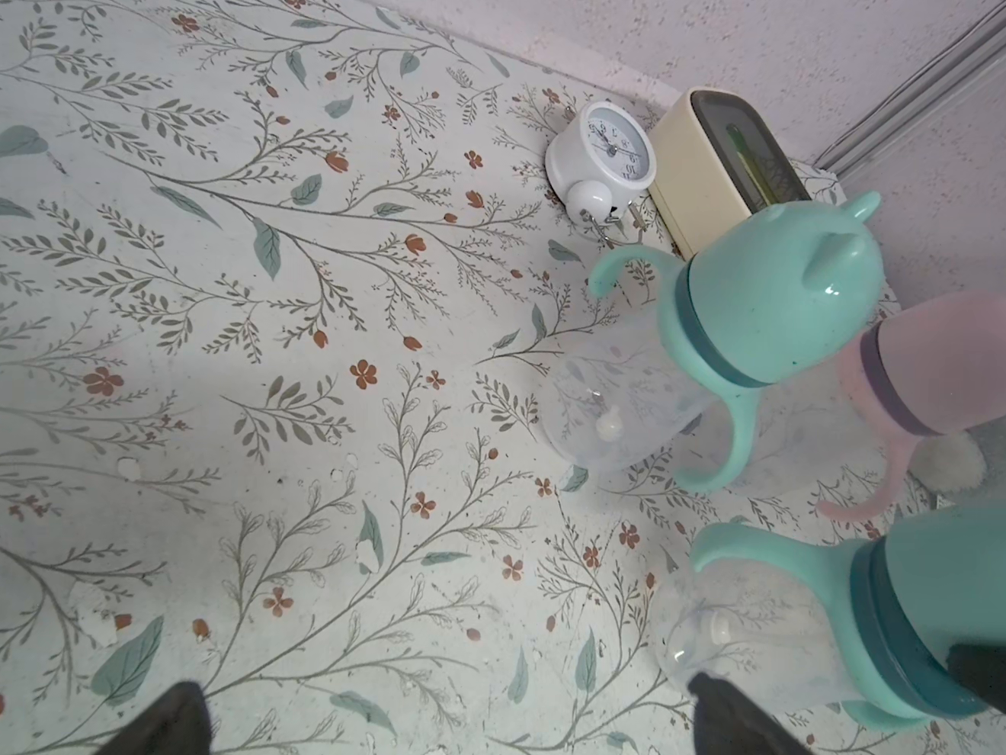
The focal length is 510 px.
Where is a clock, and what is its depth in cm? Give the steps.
Location: (599, 155)
Edge pixels: (555, 192), (642, 129)
Apparent size = sqrt((642 - 555)^2 + (192 - 129)^2) = 107 px
True size ≈ 9.2 cm
Distance = focal length * true size / apparent size = 510 * 9.2 / 107 = 43.9 cm
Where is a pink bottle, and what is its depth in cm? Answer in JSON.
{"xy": [965, 355], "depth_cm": 26.5}
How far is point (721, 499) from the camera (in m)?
0.37
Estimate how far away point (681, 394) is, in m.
0.25
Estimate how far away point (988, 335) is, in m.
0.26
